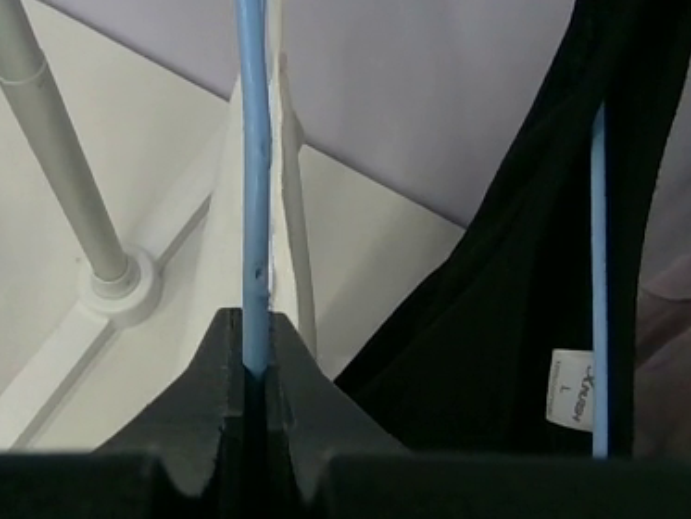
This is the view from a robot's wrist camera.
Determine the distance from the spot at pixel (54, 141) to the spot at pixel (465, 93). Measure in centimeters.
24.9 centimetres.
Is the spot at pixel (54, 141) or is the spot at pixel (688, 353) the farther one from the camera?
The spot at pixel (54, 141).
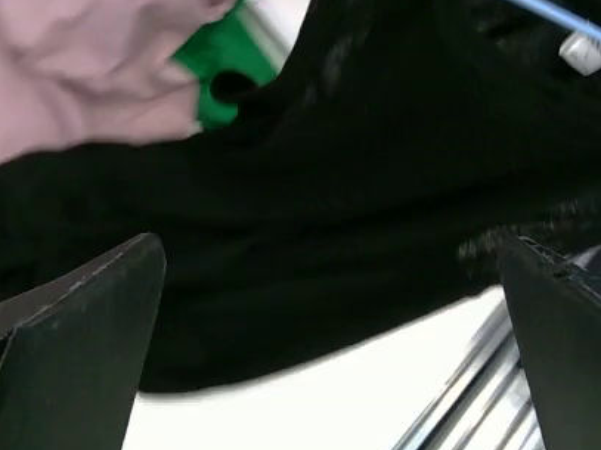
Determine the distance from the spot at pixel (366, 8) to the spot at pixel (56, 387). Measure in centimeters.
19.2 centimetres.
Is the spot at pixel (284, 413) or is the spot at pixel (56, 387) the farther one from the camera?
The spot at pixel (284, 413).
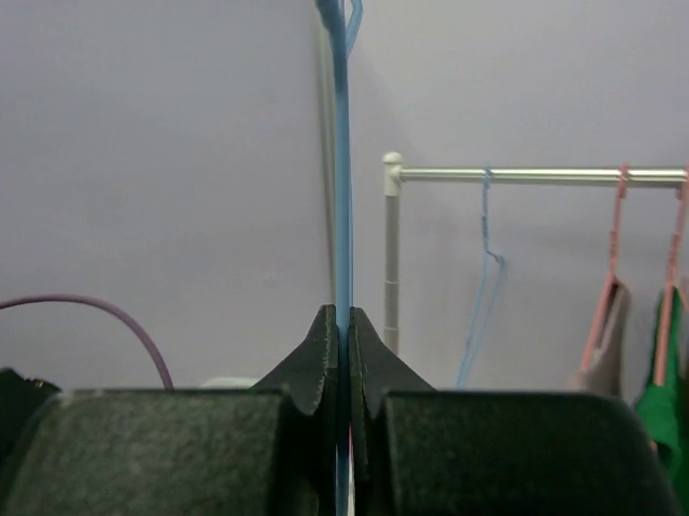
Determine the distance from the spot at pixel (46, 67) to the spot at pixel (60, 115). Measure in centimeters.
7.1 centimetres.
